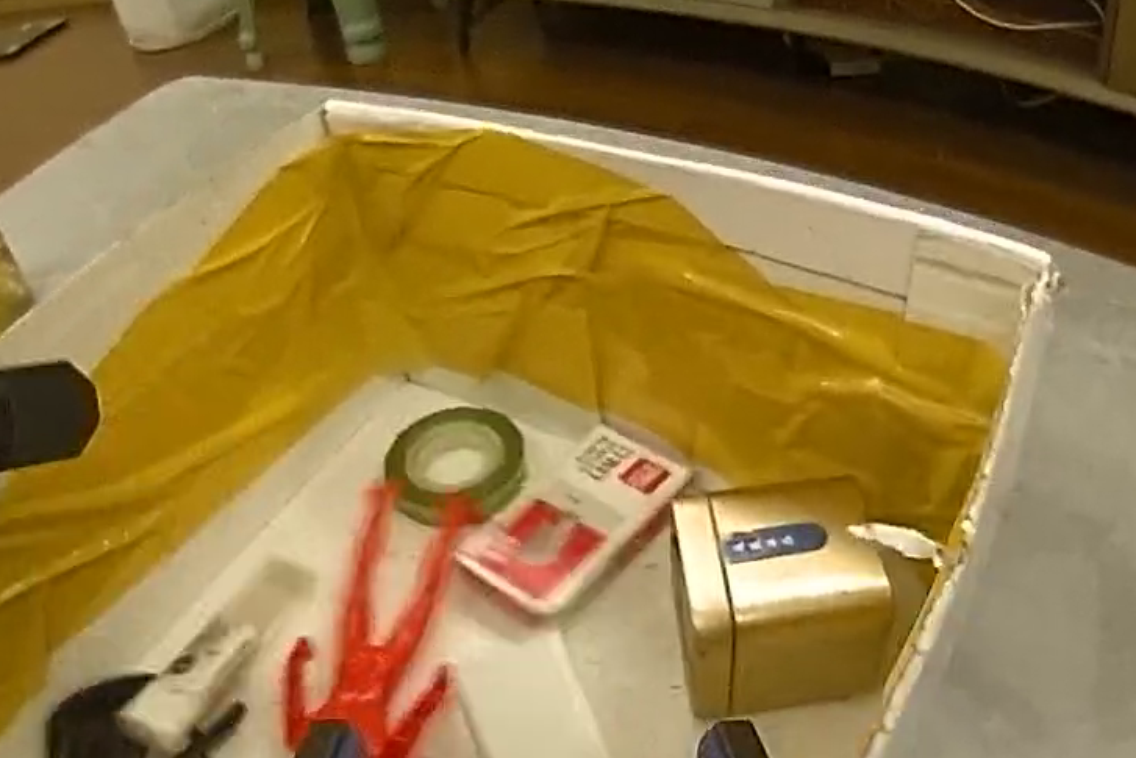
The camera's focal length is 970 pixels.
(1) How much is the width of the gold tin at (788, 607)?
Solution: About 53 millimetres, judging by the image.
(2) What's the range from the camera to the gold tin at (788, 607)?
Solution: I'd estimate 224 millimetres.
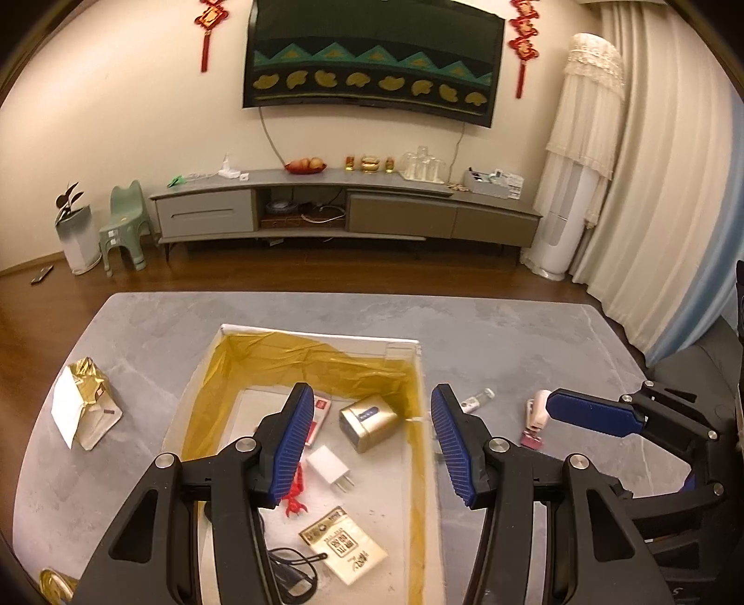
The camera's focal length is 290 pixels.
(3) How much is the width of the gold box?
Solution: About 60 millimetres, judging by the image.
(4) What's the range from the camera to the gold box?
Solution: I'd estimate 298 millimetres.
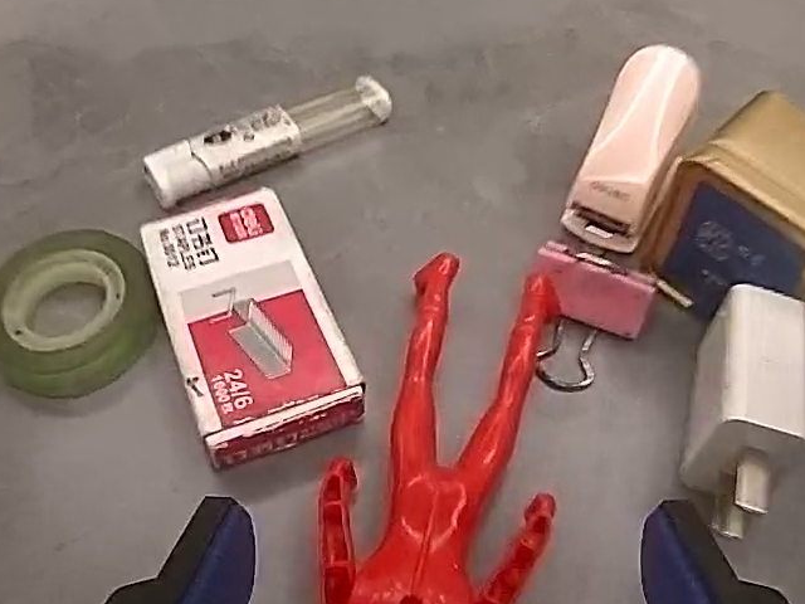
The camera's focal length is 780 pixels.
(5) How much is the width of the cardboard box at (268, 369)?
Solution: About 37 millimetres, judging by the image.
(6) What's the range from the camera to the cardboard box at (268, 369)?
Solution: I'd estimate 168 millimetres.
